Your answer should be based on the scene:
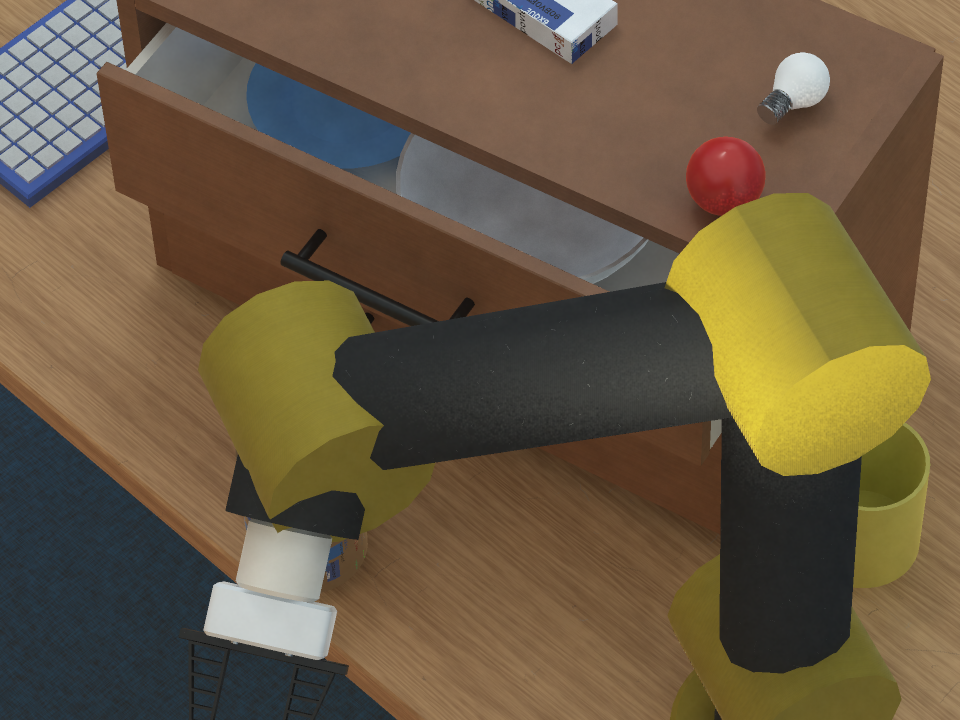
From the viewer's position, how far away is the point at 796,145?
2327mm

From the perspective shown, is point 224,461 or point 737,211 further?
point 224,461

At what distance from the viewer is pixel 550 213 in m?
2.475

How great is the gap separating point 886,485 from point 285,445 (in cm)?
56.6

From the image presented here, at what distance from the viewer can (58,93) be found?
2.753 meters

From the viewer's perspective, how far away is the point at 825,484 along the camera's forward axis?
2083 mm

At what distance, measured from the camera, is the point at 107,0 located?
2809 mm

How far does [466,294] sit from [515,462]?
0.235 metres

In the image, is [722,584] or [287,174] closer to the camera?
[722,584]

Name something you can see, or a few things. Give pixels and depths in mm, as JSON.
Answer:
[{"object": "bulb", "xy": [795, 86], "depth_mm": 2319}]

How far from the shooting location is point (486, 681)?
8.029 feet

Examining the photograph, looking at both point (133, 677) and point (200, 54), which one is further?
point (133, 677)

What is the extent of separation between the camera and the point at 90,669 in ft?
10.685

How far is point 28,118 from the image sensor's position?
273.5 cm

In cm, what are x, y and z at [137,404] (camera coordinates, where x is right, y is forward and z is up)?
(-24.7, 259.3, -3.2)

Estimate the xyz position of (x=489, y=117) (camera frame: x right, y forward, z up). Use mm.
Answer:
(6, 2347, 158)

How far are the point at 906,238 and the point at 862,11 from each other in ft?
1.211

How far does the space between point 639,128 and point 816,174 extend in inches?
4.72
